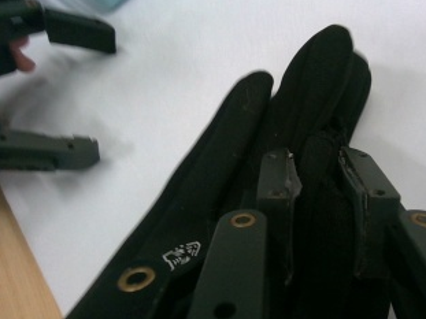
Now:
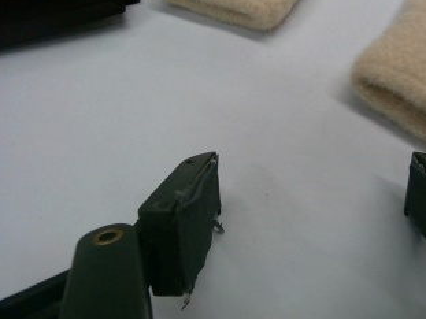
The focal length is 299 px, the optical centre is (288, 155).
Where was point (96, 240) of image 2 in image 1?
on the gripper
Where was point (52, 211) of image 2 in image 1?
out of view
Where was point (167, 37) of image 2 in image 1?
out of view
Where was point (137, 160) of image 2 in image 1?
out of view
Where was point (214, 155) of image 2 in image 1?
on the gripper
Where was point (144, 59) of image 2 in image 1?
out of view
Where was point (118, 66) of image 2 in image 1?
out of view
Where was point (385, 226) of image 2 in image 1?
out of view
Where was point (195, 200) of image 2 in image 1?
on the gripper
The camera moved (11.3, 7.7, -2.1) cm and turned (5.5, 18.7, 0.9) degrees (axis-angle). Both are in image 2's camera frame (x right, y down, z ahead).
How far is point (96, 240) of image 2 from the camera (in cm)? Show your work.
In image 1: it moves with the camera, so can't triangulate
Depth ≈ 6.0 cm
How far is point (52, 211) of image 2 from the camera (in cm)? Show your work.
In image 1: out of view, so can't triangulate
Depth ≈ 11.0 cm
